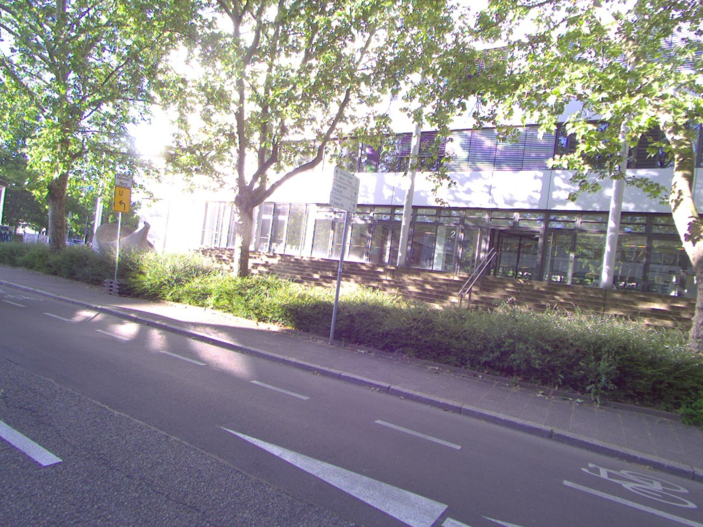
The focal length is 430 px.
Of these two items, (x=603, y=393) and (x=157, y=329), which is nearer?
(x=603, y=393)

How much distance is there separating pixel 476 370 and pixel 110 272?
446 inches

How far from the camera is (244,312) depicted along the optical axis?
10.7 m

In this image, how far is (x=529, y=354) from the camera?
291 inches

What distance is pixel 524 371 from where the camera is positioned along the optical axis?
753cm

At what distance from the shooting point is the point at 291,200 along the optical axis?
86.8ft

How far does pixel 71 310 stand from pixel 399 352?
762 centimetres

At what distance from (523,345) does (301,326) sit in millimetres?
4784

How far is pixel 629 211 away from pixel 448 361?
14068mm

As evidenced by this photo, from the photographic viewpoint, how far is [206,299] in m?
11.6

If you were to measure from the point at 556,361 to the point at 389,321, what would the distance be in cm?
317

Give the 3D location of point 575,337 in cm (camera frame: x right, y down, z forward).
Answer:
(392, 125, 774)

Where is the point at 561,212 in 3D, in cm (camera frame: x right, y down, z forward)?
(916, -213, 1947)

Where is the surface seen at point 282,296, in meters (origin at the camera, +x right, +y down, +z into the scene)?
(-1.71, 0.77, 10.56)

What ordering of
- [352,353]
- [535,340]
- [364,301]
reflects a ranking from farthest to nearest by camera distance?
[364,301]
[352,353]
[535,340]

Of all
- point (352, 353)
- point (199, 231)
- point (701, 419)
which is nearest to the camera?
point (701, 419)

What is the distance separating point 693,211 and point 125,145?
66.1 feet

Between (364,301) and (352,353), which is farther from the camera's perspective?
(364,301)

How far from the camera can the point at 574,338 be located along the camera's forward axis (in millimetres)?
7721

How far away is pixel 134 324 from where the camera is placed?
939cm

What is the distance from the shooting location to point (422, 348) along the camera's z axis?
8543 mm

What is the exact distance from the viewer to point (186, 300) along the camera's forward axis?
38.6 feet

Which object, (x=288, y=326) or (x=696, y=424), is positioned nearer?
(x=696, y=424)
